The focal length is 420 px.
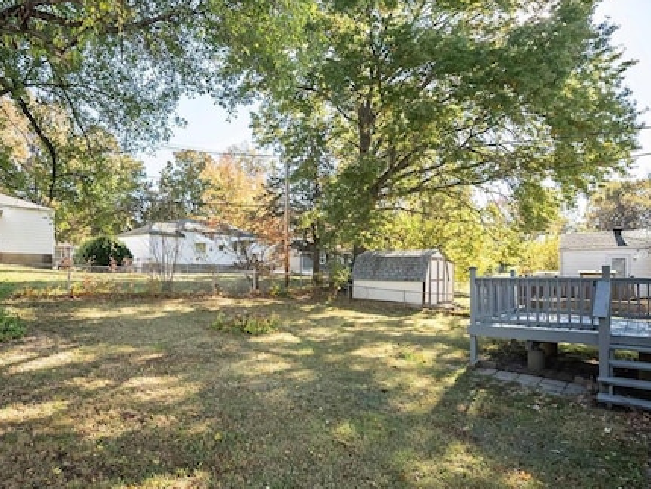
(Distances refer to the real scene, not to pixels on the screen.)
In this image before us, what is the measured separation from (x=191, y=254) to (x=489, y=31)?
23.1 m

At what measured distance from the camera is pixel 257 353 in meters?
7.21

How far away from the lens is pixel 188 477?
3.00 m

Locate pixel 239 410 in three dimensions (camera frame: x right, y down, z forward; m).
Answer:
(-0.96, 1.81, 4.45)

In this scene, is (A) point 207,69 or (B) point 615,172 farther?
(B) point 615,172

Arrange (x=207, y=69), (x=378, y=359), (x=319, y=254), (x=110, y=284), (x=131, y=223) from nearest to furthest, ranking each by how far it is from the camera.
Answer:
(x=378, y=359)
(x=207, y=69)
(x=110, y=284)
(x=319, y=254)
(x=131, y=223)

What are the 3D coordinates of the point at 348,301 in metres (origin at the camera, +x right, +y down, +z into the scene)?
(0.72, 2.12, 15.86)

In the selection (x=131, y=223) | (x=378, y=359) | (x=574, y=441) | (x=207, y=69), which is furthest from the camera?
(x=131, y=223)

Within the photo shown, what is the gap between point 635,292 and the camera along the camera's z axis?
859 centimetres

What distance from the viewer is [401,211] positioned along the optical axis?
17512 mm

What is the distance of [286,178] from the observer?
676 inches

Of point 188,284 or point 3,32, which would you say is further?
point 188,284

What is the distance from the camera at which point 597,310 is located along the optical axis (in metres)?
6.20

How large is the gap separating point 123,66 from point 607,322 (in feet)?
31.2

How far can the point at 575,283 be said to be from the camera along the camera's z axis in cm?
727

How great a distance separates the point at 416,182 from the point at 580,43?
5981mm

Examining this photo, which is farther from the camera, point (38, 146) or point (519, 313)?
point (38, 146)

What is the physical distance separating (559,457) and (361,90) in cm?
1210

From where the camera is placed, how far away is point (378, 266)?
16.7 m

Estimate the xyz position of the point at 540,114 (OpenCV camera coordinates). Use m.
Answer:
(5.73, -3.52, 12.59)

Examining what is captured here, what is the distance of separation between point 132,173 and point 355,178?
713 cm

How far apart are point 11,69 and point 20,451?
6.74 meters

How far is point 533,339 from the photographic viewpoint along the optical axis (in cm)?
671
